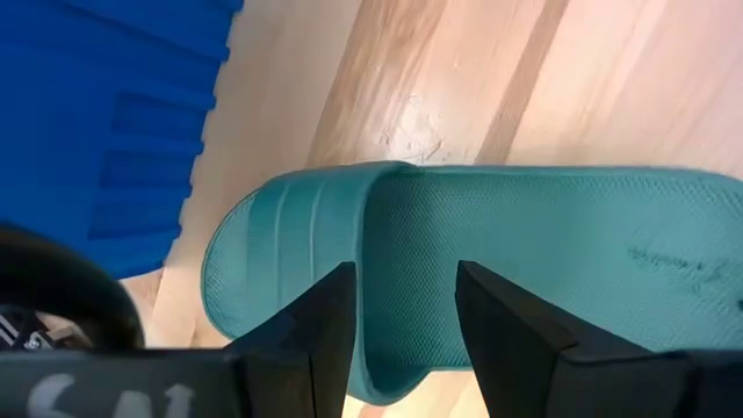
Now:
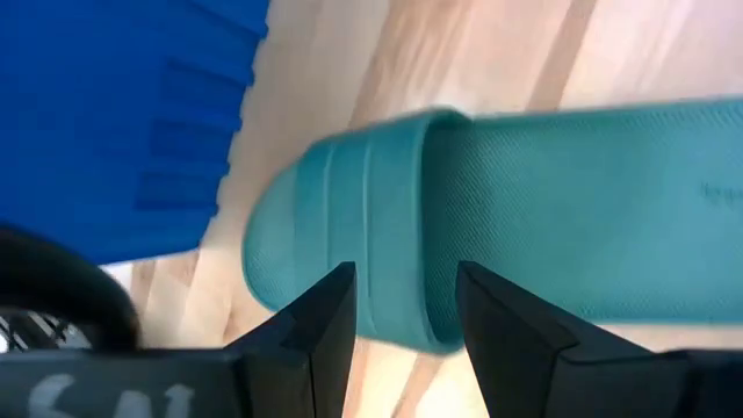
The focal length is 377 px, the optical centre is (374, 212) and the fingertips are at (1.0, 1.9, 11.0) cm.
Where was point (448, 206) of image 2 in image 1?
[396, 251]
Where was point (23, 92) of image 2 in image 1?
out of view
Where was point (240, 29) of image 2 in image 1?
[201, 57]
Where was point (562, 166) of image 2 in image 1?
[505, 220]
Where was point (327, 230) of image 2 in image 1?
[277, 267]
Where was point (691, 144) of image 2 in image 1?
[622, 208]
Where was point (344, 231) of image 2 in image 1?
[292, 270]
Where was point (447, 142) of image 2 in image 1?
[395, 188]
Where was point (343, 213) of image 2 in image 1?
[292, 251]
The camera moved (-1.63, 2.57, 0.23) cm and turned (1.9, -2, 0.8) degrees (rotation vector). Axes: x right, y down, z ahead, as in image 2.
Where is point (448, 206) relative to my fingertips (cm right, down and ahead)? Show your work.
In image 1: (396, 251)
Lens distortion: small
With the camera's turn undone = (396, 251) rotated by (-1.9, 2, -0.8) degrees = (410, 263)
Shift in y = 263 − 206 = 57 px
Pixels from centre = 263 − 212 = 51 px
Depth = (focal length × move down − pixels from centre × move ahead) ÷ shift = (377 × 2.57 − 51 × 0.23) ÷ 57 = (968.89 − 11.73) ÷ 57 = 957.16 ÷ 57 = 16.8 cm
Right of the camera = (x − centre x) × depth ÷ focal length = (448 − 374) × 16.8 ÷ 377 = 3.3 cm
Down from the camera = (y − centre y) × depth ÷ focal length = (206 − 212) × 16.8 ÷ 377 = -0.3 cm
Offset = (right, down, depth) − fingertips = (3.3, -0.3, 16.8) − (1.0, 1.9, 11.0) = (2.3, -2.2, 5.8) cm
Would closing now pinch that exact spot? no
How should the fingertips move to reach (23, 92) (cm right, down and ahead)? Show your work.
In image 1: out of view, so can't triangulate
Estimated depth ≈ 14.9 cm
Right of the camera = (x − centre x) × depth ÷ focal length = (23 − 374) × 14.9 ÷ 377 = -13.9 cm
Down from the camera = (y − centre y) × depth ÷ focal length = (92 − 212) × 14.9 ÷ 377 = -4.7 cm
Offset = (right, down, depth) − fingertips = (-13.9, -4.7, 14.9) − (1.0, 1.9, 11.0) = (-14.9, -6.6, 3.9) cm
Would closing now pinch that exact spot? no
